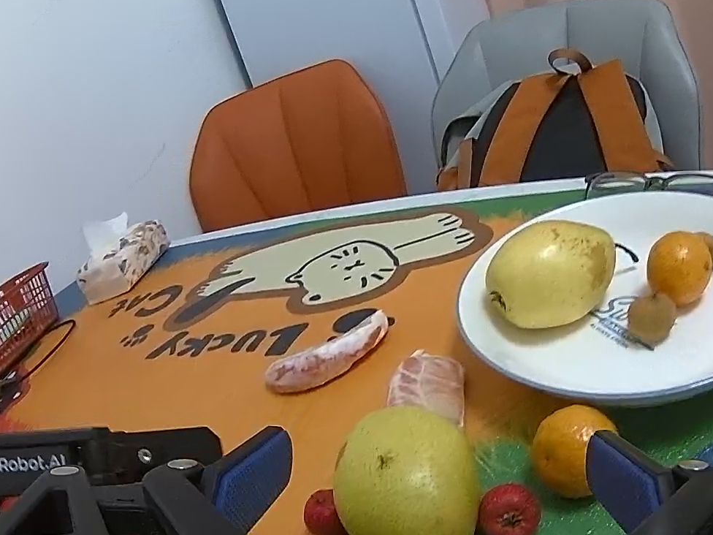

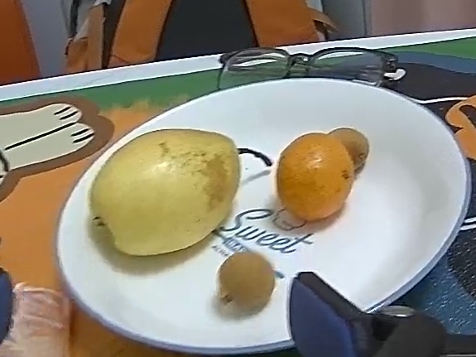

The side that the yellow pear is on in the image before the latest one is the right.
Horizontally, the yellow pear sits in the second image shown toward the left.
